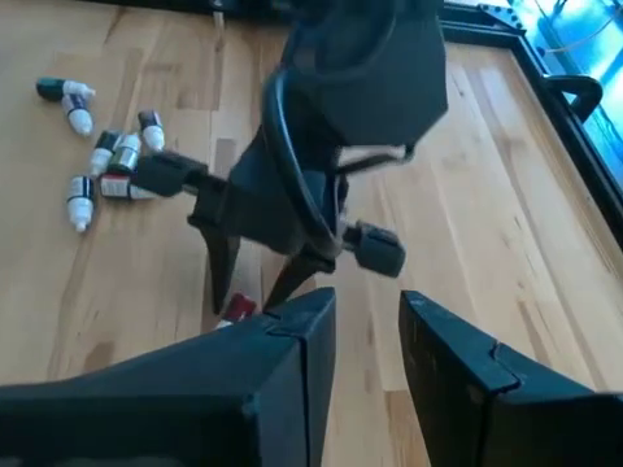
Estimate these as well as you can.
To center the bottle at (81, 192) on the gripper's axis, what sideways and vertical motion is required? Left: 0.211 metres / down: 0.031 metres.
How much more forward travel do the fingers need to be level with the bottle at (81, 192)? 0.227 metres.
